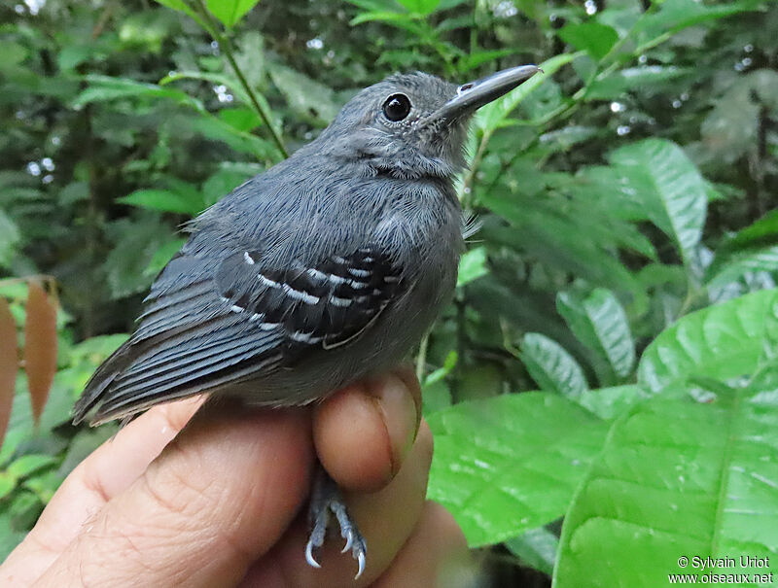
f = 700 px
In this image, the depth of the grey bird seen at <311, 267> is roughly 12.4 cm.
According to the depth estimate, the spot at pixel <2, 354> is 13.1 cm from the camera.
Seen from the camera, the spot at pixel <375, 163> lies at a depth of 14.6 cm.
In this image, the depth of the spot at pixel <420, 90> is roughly 15.2 cm.
